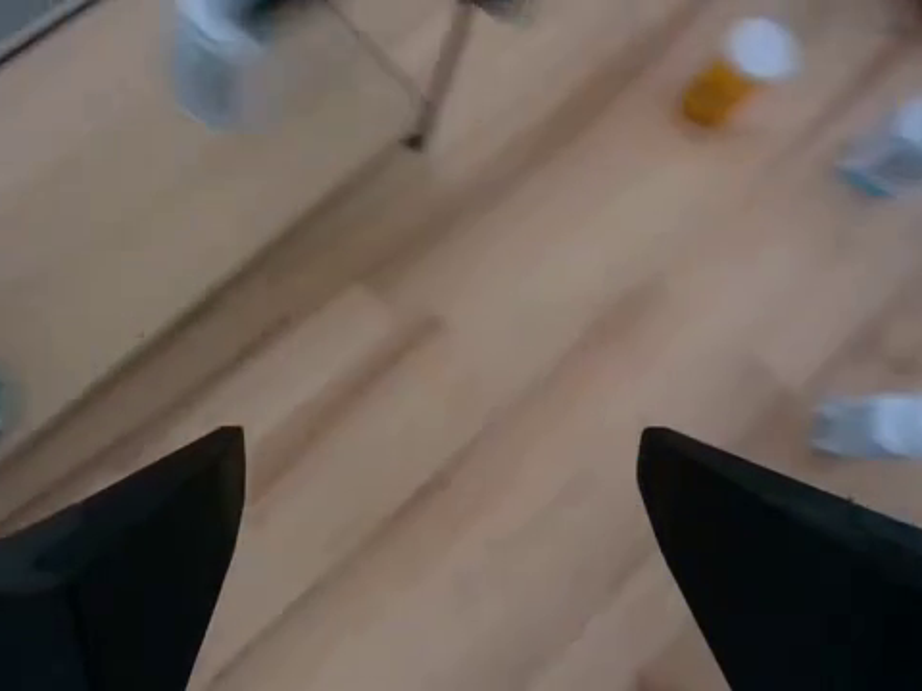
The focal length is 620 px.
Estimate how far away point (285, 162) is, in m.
0.40
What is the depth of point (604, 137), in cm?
47.0
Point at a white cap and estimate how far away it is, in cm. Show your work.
Position in the image: (759, 48)
Opposite edges: (729, 32), (798, 67)
Size in the image = sqrt((798 - 729)^2 + (67 - 32)^2) = 77 px
Real size ≈ 5.2 cm
Depth = focal length * real size / size in the image = 620 * 5.2 / 77 = 41.9 cm
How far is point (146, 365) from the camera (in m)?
0.41
